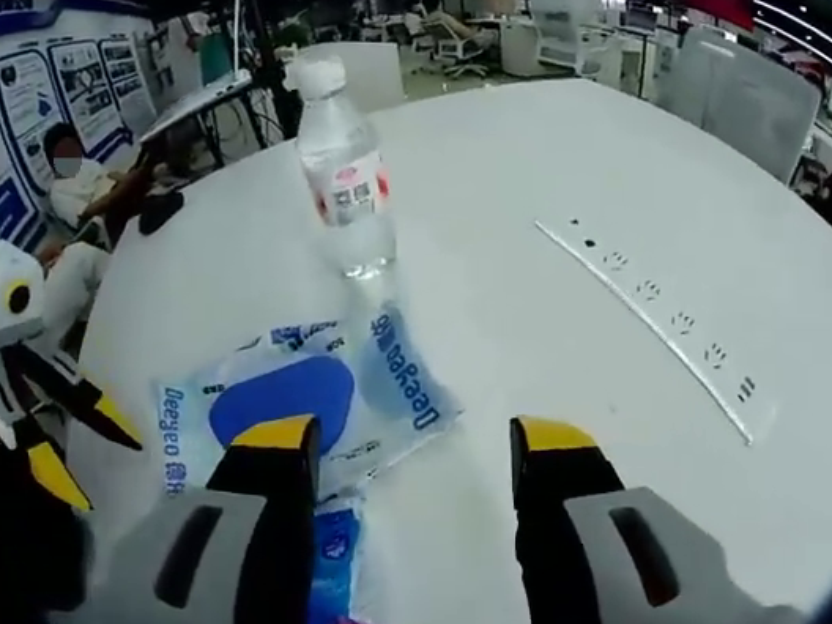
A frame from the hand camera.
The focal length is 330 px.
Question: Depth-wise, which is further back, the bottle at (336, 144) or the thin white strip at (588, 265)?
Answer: thin white strip

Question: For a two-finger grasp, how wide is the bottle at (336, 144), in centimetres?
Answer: 5.3

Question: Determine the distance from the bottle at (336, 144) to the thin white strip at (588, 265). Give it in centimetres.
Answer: 23.2

